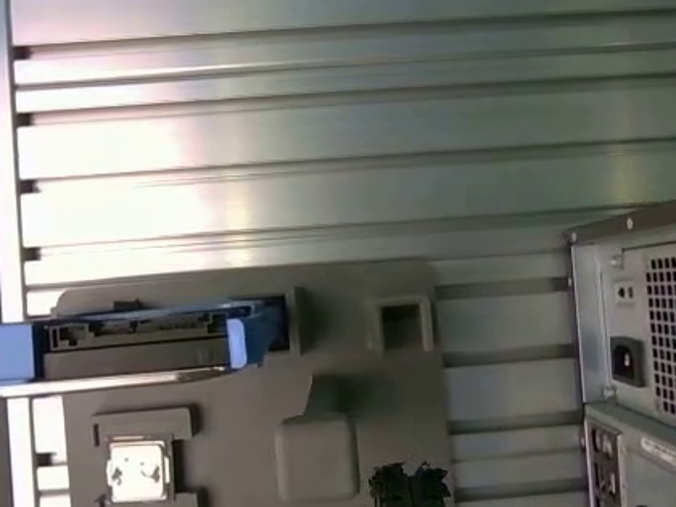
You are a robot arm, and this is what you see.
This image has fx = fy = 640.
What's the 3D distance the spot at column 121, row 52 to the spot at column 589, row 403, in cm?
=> 34.1 cm
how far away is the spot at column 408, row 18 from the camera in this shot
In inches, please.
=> 15.0 in
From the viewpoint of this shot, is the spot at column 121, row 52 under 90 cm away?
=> yes
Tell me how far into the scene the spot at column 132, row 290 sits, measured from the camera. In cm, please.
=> 37.0 cm
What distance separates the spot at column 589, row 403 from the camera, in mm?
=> 357 mm
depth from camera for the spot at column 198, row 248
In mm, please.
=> 375 mm
